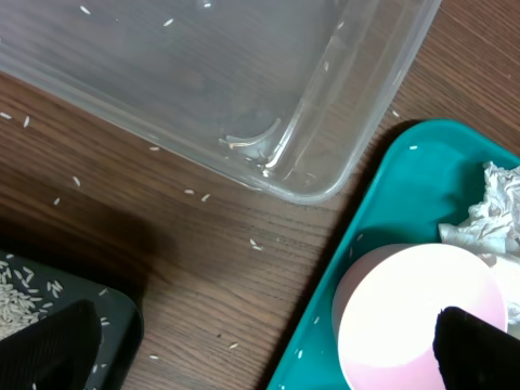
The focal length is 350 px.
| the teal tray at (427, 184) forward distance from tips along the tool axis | 171 mm |
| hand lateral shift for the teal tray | 120 mm to the right |
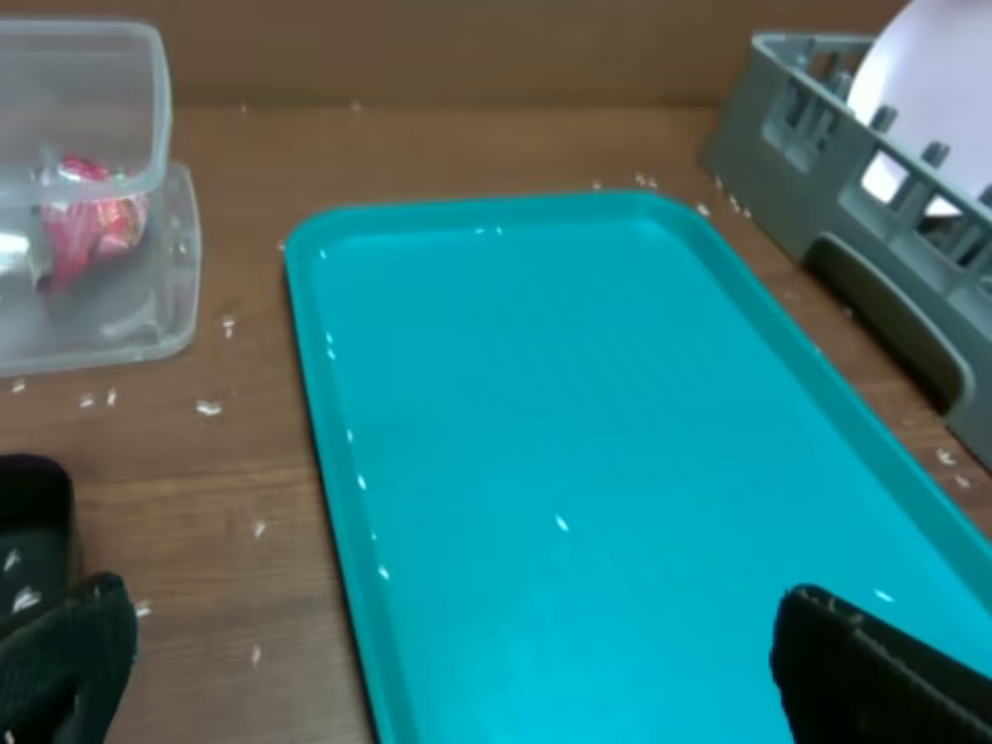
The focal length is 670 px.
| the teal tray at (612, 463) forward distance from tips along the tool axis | 220 mm |
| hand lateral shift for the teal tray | 81 mm to the right |
